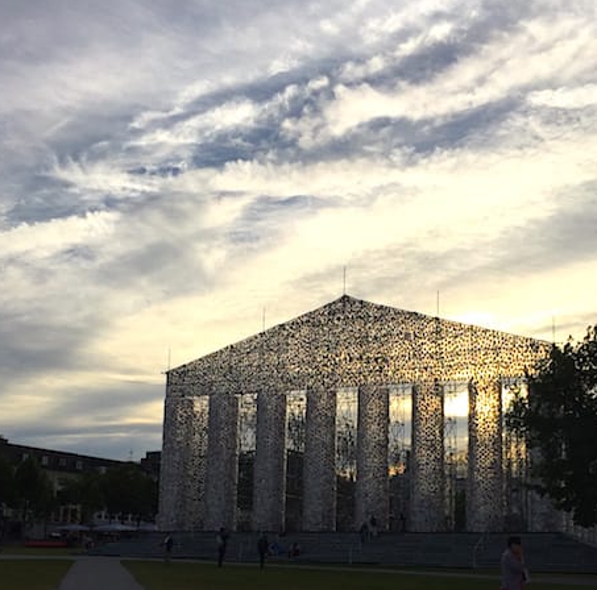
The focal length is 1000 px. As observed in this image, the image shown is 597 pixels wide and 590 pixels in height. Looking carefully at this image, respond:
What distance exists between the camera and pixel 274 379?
2781 inches

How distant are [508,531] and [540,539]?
4.92 metres

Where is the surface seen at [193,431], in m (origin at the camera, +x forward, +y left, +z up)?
(75.09, 7.88, -10.22)

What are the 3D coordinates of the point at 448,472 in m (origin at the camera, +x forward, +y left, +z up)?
(62.09, -9.38, -11.08)

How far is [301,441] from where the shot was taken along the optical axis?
231ft

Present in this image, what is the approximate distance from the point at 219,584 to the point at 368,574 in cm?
1078

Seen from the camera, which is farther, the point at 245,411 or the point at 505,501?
the point at 245,411

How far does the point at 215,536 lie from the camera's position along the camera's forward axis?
67148 mm

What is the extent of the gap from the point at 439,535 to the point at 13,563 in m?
24.7

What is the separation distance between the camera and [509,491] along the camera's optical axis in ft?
196

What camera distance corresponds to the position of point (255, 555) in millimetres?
57941

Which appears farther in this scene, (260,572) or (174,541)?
(174,541)

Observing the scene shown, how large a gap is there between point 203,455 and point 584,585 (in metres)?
43.4

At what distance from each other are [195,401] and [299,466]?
33.4 feet

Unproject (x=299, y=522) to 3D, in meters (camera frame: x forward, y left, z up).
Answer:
(70.00, -0.09, -15.94)

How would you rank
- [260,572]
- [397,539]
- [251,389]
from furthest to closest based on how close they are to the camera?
[251,389], [397,539], [260,572]

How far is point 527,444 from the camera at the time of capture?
45.0m

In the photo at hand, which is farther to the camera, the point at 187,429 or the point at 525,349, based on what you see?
the point at 187,429

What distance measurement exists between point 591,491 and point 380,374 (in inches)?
1053

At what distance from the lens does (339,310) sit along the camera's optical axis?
68.6 meters

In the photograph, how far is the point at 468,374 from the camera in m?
61.8

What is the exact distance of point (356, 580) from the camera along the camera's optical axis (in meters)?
35.5

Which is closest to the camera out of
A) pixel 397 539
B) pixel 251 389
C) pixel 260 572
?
pixel 260 572
